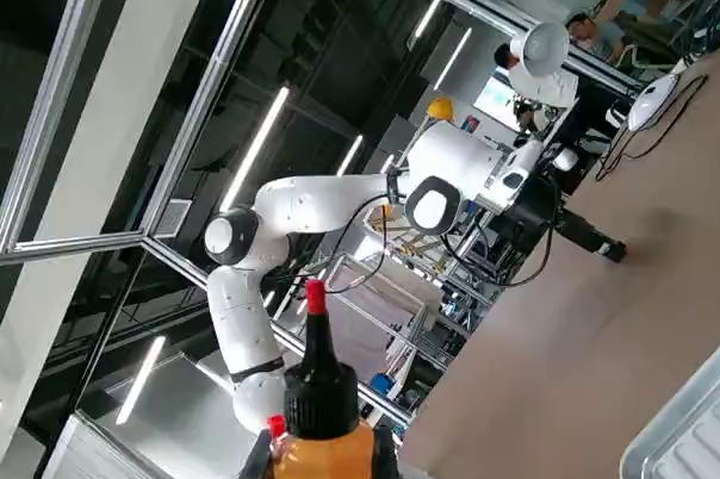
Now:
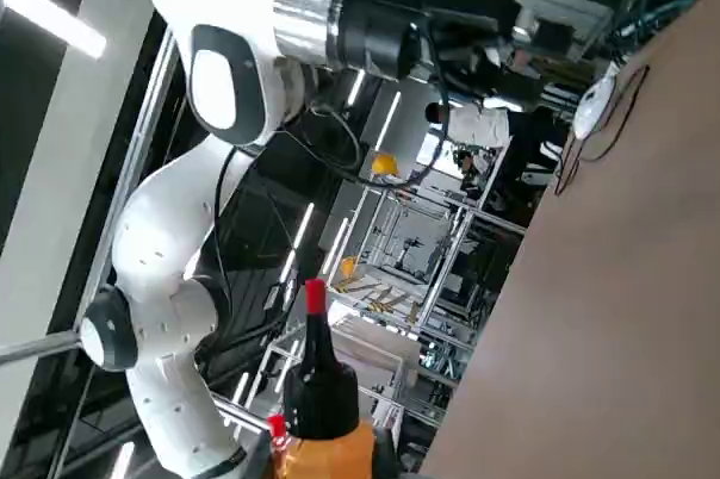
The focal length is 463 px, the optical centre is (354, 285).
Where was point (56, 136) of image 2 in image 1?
[128, 37]
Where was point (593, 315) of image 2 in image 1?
[591, 298]
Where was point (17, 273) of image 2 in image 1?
[81, 166]
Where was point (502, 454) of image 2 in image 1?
[494, 395]
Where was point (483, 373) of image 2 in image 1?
[494, 329]
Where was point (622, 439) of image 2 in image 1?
[581, 393]
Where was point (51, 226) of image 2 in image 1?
[116, 126]
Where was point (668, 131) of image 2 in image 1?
[696, 151]
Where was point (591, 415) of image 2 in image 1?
[566, 374]
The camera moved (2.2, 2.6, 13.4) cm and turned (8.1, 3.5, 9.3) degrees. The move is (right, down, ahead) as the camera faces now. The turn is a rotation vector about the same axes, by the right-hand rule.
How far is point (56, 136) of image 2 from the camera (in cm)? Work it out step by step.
Match in image 1: (128, 37)
Lens distortion: small
Corrected for the turn = (128, 37) rotated by (-8.1, -3.5, -9.3) degrees = (75, 149)
Disparity in x = 75 - 56 = 19 px
Pixels from centre = 75 - 354 = -279 px
Depth = (focal length · move right - pixels from centre · move ahead) / disparity = (463 · 2.2 - (-279) · 13.4) / 19 = (1018.6 - (-3738.6)) / 19 = 4757.2 / 19 = 250.4 cm
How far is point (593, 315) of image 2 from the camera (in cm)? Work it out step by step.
Match in image 1: (591, 298)
Lens distortion: small
Corrected for the turn = (591, 298) rotated by (-8.1, -3.5, -9.3) degrees = (562, 327)
Disparity in x = 562 - 593 = -31 px
Pixels from centre = 562 - 354 = 208 px
Depth = (focal length · move right - pixels from centre · move ahead) / disparity = (463 · 2.2 - 208 · 13.4) / (-31) = (1018.6 - 2787.2) / (-31) = -1768.6 / (-31) = 57.1 cm
